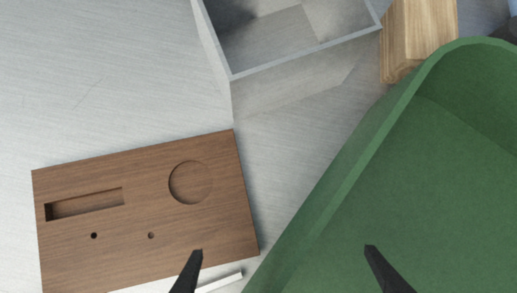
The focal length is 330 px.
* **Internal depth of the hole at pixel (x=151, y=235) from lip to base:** 3 millimeters
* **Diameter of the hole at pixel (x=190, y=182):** 30 millimeters
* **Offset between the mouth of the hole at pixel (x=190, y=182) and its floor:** 5 millimeters
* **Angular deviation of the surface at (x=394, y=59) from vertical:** 0 deg
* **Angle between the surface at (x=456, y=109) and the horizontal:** 90 deg
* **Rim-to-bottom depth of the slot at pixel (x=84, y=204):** 10 millimeters
